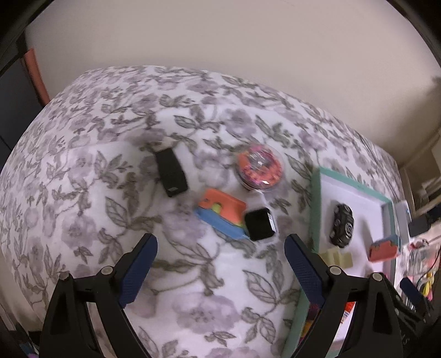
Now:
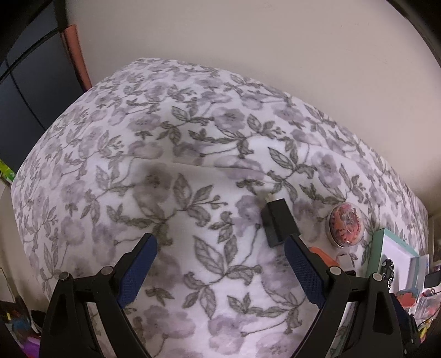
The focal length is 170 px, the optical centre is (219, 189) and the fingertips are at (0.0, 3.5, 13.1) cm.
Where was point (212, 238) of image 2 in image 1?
[118, 196]
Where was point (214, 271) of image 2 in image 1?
[120, 224]
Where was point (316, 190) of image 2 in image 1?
[222, 141]
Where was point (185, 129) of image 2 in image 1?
[108, 118]
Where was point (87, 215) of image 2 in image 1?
[40, 201]
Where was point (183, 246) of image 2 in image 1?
[98, 206]
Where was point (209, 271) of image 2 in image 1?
[116, 224]
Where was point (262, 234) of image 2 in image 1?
[161, 186]
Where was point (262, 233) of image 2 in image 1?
[160, 186]
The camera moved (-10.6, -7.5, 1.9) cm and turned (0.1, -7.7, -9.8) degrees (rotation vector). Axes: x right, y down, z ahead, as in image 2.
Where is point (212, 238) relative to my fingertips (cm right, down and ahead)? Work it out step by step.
Match in image 1: (118, 196)
Lens distortion: too large to triangulate
Depth by eye ≈ 21.2 cm
Right of the camera ≈ -1.0 cm
Down from the camera ≈ 6.3 cm
Offset = (right, down, depth) − fingertips = (-1.0, 6.3, 21.2) − (0.0, 3.5, 13.1) = (-1.0, 2.8, 8.1) cm
Would closing now pinch that exact spot? no
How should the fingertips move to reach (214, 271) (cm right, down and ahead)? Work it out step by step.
Match in image 1: (120, 224)
Lens distortion: too large to triangulate
Depth by eye ≈ 19.4 cm
Right of the camera ≈ -0.6 cm
Down from the camera ≈ 10.2 cm
Offset = (right, down, depth) − fingertips = (-0.6, 10.2, 19.4) − (0.0, 3.5, 13.1) = (-0.6, 6.7, 6.3) cm
Would closing now pinch that exact spot? no
